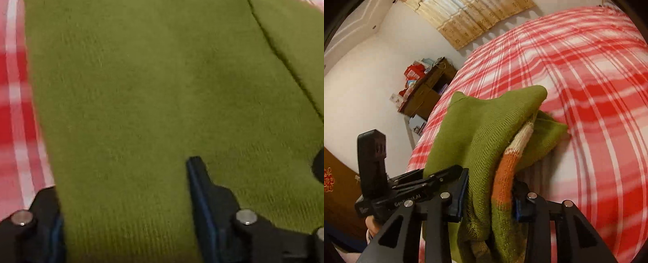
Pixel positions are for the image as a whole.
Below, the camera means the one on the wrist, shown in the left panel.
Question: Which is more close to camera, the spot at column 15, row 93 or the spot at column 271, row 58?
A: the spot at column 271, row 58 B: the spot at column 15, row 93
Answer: B

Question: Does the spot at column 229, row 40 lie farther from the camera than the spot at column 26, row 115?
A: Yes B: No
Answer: A

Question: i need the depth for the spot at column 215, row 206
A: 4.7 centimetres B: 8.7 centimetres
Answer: B

